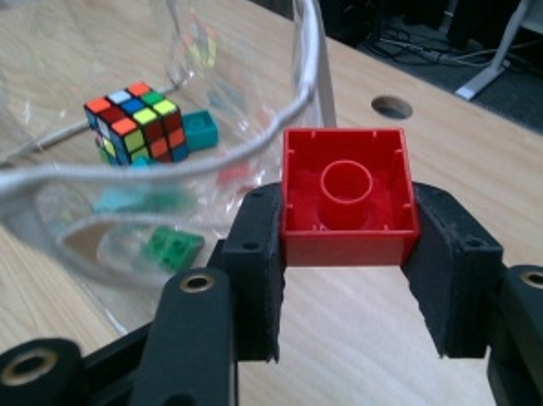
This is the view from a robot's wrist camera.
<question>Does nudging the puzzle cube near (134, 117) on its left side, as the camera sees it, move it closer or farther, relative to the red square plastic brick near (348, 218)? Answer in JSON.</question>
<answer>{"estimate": "closer"}</answer>
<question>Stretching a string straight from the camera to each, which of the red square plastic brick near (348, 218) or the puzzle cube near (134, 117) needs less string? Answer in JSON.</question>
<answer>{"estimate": "the red square plastic brick"}</answer>
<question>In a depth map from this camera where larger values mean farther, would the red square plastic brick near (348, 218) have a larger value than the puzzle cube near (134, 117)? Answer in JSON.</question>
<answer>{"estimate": "no"}</answer>
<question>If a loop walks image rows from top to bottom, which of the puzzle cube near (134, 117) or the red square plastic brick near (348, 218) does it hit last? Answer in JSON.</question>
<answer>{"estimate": "the red square plastic brick"}</answer>
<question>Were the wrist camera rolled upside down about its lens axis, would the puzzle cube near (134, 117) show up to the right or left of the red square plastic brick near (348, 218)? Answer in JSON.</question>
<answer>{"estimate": "right"}</answer>
